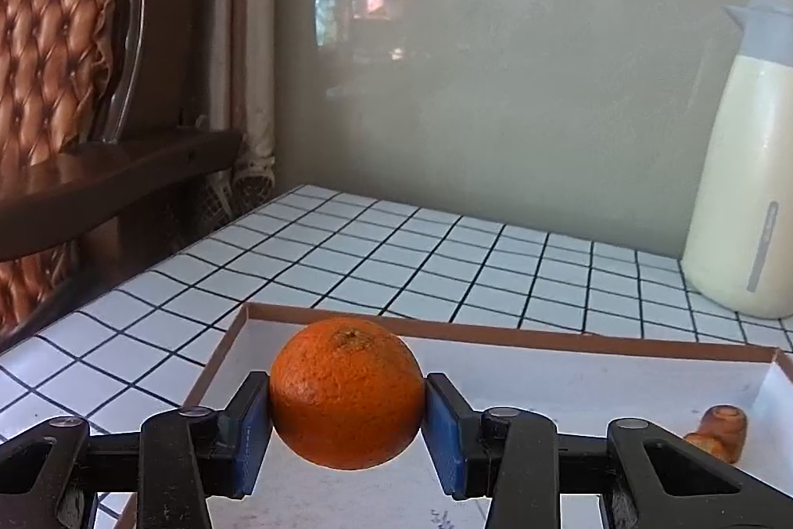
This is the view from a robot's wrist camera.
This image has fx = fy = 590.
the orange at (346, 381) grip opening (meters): 0.036
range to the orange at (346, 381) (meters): 0.128
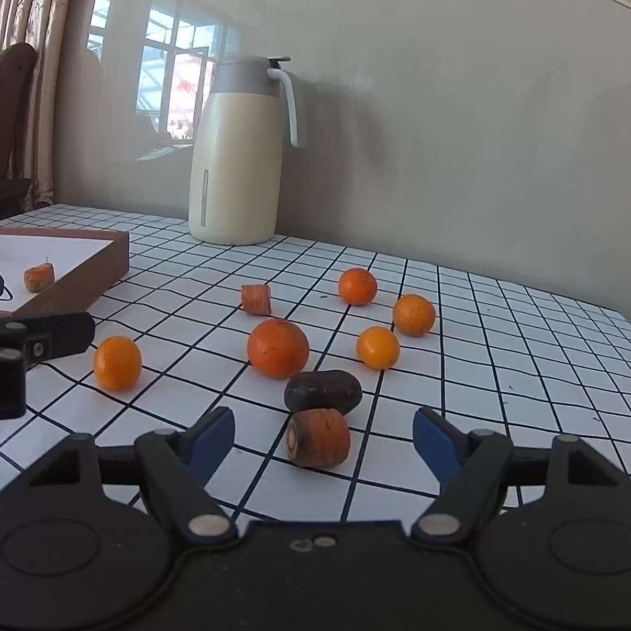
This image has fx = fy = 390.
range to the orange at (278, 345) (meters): 0.259
